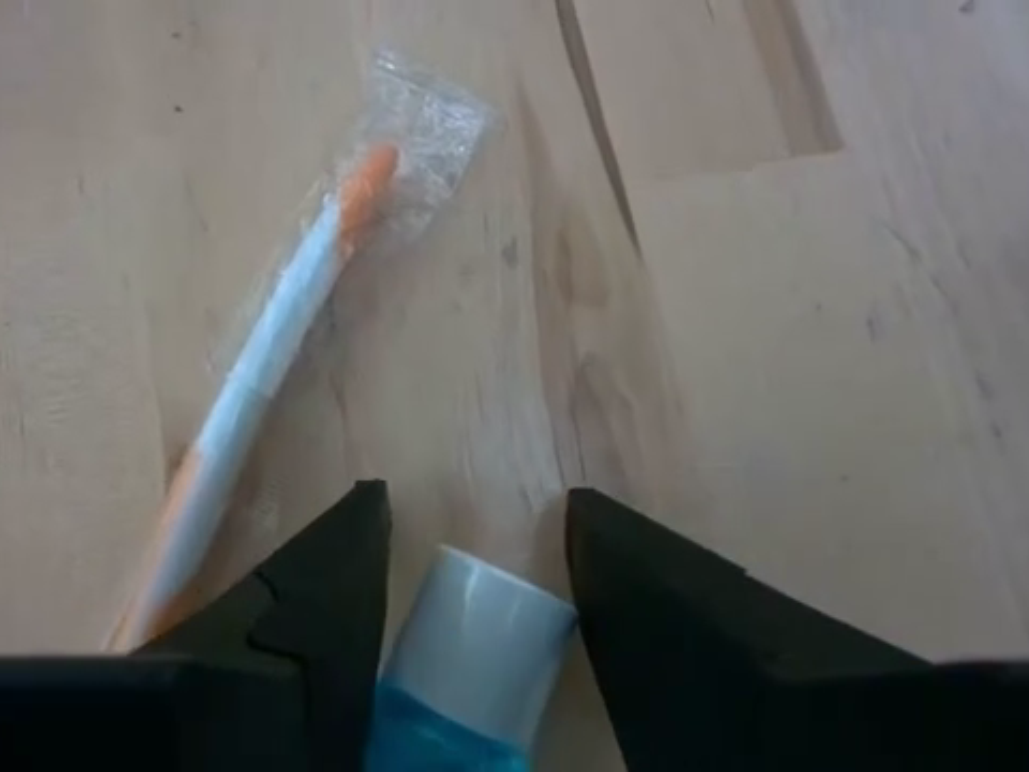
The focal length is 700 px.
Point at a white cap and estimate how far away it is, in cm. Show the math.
Pixel: (479, 650)
Endpoints: (410, 615), (554, 681)
Apparent size = sqrt((554 - 410)^2 + (681 - 615)^2) = 158 px
Physical size ≈ 2.3 cm
Depth = focal length * physical size / apparent size = 700 * 2.3 / 158 = 10.2 cm
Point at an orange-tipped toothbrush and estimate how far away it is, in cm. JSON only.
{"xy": [211, 464], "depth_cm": 10.7}
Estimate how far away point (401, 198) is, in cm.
12.3
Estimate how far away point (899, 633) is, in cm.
10.9
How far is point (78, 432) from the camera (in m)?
0.114
